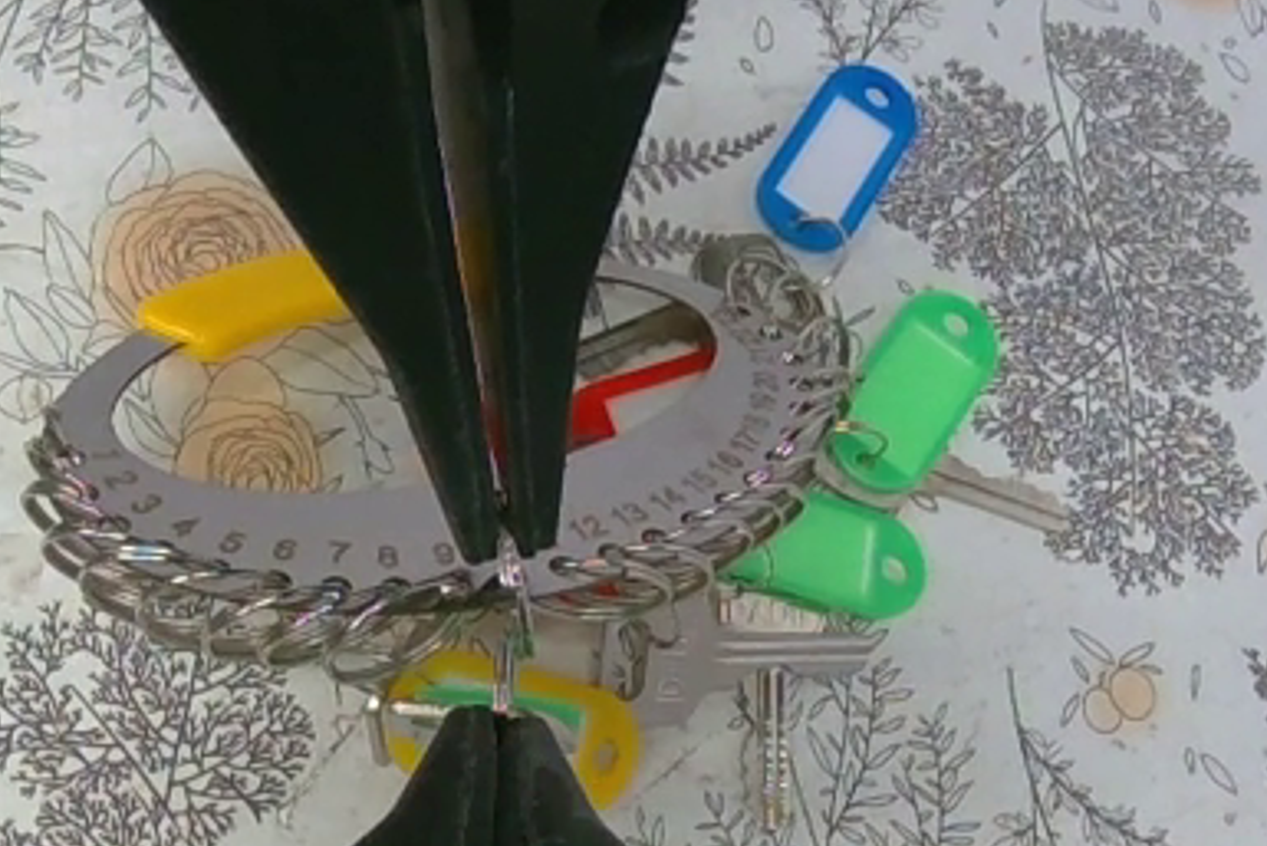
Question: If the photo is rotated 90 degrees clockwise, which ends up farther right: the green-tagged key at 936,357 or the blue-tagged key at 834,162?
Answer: The blue-tagged key

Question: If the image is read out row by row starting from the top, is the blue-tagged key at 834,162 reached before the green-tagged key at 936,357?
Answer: Yes

